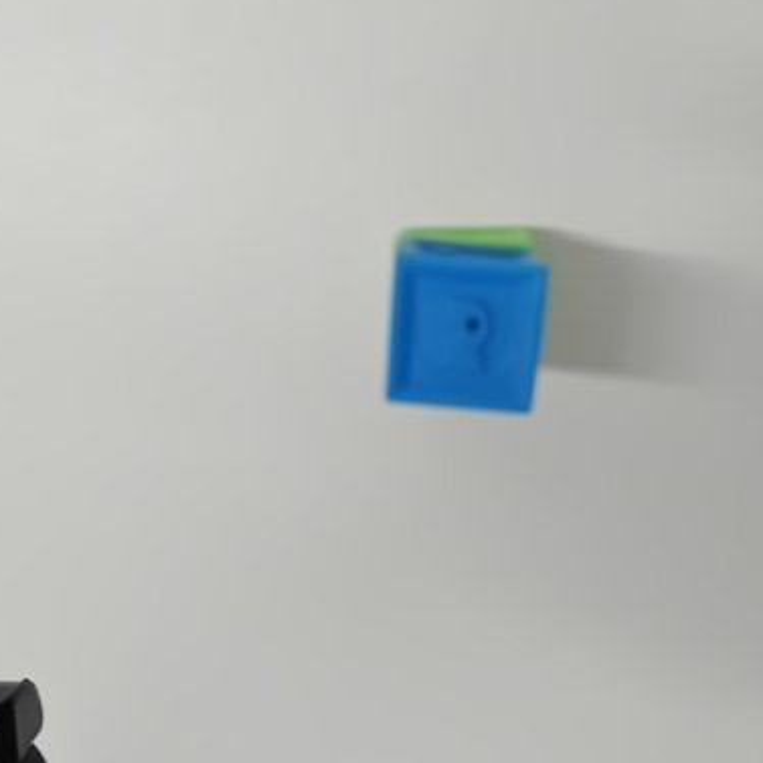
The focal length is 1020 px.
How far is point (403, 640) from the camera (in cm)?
50.0
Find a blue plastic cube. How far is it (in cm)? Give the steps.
Position in the image: (466, 300)
Edges: (393, 318), (542, 333)
Size in pixels = √((542 - 393)² + (333 - 318)²) = 150 px
Real size ≈ 5.2 cm
Distance from the camera = focal length × real size / size in pixels = 1020 × 5.2 / 150 = 35.4 cm
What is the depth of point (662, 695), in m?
0.507
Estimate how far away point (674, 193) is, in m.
0.442
